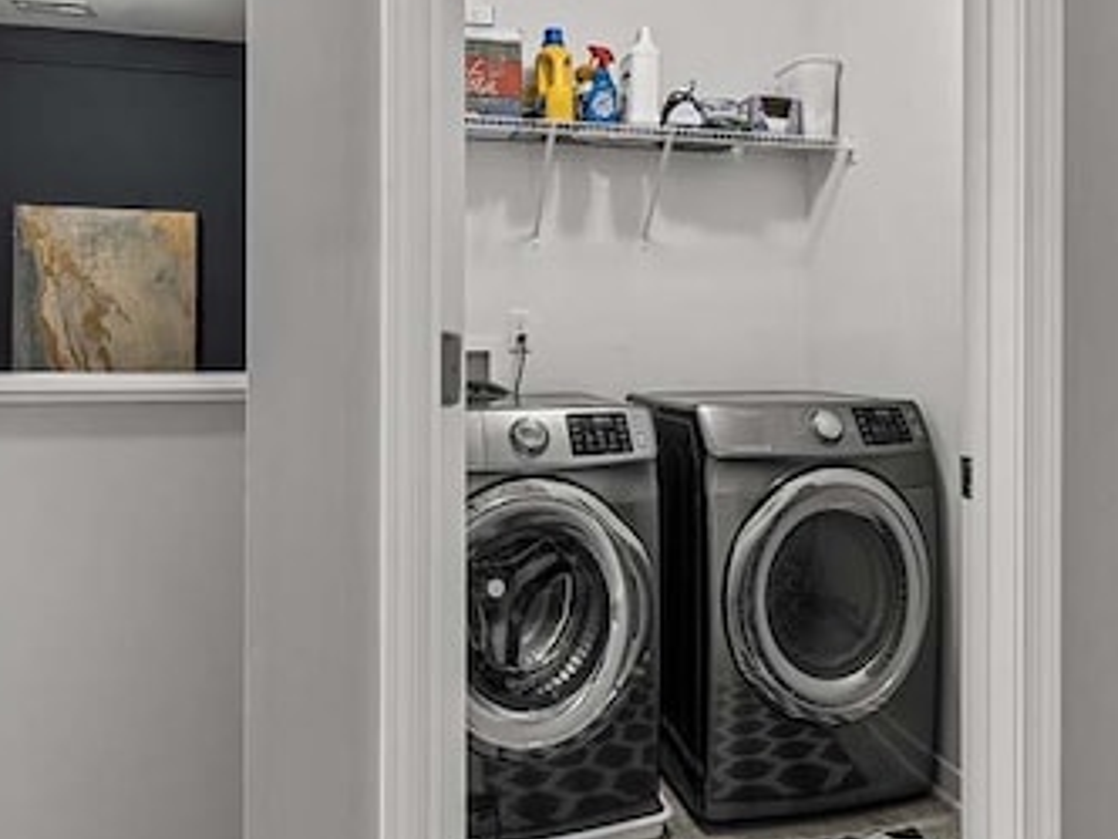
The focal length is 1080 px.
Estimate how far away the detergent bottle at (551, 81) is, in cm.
300.6
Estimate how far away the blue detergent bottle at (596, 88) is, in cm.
307.6
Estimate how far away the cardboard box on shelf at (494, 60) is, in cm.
290.2
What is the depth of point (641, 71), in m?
3.133
